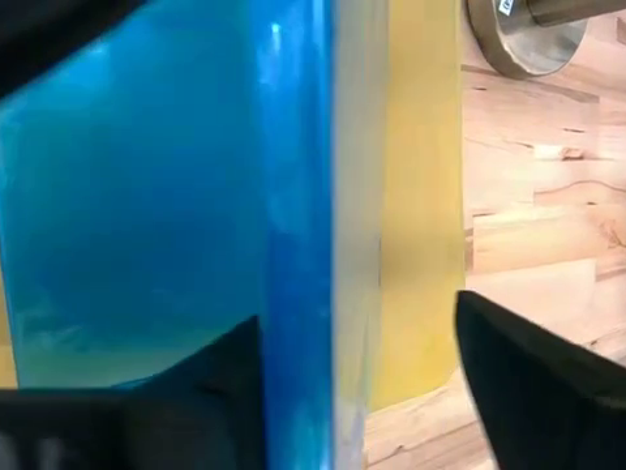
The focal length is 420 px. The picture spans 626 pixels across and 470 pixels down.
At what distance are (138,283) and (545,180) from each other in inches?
10.86

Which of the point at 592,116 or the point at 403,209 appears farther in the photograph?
the point at 592,116

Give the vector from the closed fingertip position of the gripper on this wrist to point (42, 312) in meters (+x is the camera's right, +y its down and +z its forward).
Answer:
(-0.115, 0.008, 0.049)

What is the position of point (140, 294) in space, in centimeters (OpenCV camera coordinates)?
(-6.7, 2.3, 16.9)

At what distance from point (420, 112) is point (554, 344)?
18.7cm

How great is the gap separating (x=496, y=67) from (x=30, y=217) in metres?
0.263

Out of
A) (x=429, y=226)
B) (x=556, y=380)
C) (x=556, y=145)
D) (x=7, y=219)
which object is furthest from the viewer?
(x=556, y=145)

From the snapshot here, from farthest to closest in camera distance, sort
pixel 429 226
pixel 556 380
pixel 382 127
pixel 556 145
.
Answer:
pixel 556 145, pixel 429 226, pixel 382 127, pixel 556 380

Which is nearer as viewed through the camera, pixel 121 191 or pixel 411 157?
pixel 121 191

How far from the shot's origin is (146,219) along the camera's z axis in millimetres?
169

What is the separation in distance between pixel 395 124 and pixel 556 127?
0.504ft

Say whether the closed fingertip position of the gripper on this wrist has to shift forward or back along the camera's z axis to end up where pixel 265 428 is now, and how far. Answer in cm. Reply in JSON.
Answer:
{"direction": "back", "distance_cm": 3.4}

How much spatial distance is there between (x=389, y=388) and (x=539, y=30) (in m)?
0.236

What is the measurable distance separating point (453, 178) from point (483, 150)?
1.35 inches

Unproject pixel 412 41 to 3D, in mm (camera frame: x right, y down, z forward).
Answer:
(55, -107, 229)

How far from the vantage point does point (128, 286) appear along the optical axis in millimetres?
168

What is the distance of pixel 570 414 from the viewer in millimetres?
58

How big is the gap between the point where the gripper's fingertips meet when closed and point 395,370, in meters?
0.145

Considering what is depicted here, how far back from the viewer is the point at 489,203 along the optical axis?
0.269m

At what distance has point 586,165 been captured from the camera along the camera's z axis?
1.049ft

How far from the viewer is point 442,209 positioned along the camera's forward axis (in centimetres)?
24.7

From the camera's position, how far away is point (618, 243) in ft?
1.146

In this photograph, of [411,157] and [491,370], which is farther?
[411,157]

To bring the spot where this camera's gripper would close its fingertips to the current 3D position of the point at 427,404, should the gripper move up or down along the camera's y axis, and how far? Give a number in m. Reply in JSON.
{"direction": "down", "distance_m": 0.083}

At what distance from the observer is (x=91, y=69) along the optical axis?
0.523ft

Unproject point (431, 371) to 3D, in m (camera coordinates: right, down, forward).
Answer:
(0.072, 0.083, 0.251)

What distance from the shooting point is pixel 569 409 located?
5.8 centimetres
